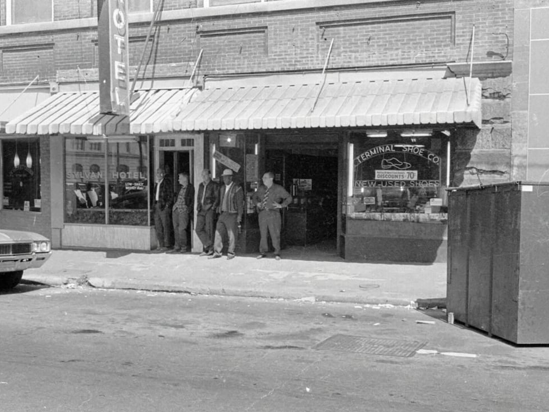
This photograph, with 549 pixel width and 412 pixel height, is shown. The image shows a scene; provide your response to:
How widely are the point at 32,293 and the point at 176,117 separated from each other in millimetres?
4478

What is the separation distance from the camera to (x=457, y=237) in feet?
30.7

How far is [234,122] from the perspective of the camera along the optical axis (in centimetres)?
1315

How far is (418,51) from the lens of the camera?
44.9 feet

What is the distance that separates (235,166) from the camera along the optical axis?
15.0 meters

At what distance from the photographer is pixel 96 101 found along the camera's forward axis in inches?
610

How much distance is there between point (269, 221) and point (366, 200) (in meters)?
1.95

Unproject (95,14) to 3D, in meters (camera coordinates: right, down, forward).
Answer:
(-3.95, -4.22, 15.98)

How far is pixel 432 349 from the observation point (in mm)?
7711

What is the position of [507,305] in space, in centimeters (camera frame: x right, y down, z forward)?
(257, 109, 801)

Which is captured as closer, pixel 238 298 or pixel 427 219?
pixel 238 298

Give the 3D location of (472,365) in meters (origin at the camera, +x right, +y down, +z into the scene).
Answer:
(1.91, 1.54, 7.01)

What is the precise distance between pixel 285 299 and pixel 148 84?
21.8 feet

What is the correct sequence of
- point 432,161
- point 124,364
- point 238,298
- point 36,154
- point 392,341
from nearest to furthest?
1. point 124,364
2. point 392,341
3. point 238,298
4. point 432,161
5. point 36,154

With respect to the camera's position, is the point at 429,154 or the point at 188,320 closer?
the point at 188,320

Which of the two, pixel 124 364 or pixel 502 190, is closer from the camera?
pixel 124 364

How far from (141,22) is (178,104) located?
238 centimetres

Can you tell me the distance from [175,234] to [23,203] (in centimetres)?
442

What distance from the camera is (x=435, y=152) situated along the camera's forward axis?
13608 millimetres

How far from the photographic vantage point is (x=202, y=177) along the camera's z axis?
1499cm

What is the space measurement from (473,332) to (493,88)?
239 inches

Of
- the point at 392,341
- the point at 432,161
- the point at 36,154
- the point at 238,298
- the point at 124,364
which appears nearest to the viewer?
the point at 124,364

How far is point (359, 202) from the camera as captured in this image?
46.6 feet
